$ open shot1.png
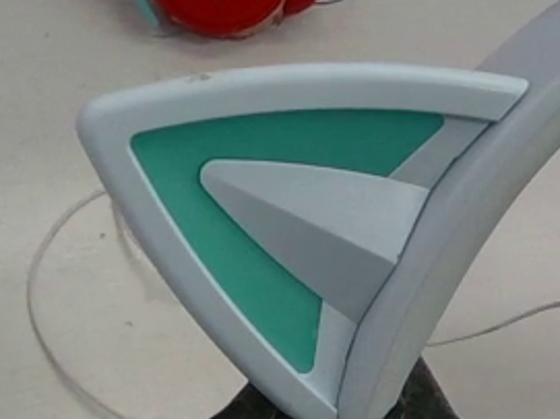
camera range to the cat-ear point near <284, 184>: 9.6 cm.
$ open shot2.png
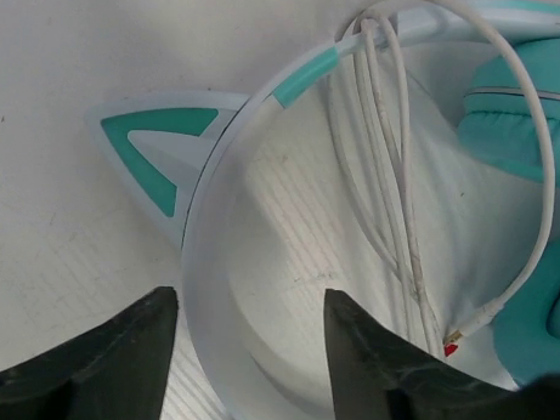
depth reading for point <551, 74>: 14.0 cm.
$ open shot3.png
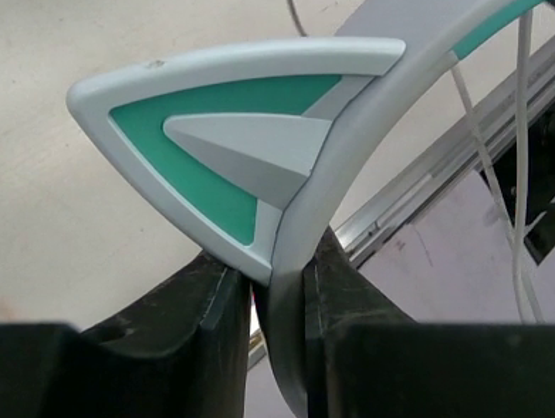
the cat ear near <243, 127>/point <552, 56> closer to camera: The cat ear near <243, 127>.
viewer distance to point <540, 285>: 53.8 cm.
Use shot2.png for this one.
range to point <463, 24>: 14.8 cm.
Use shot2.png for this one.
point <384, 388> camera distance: 7.3 cm.
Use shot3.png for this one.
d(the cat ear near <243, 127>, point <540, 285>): 52.5 cm.
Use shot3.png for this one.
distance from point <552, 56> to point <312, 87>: 57.2 cm.
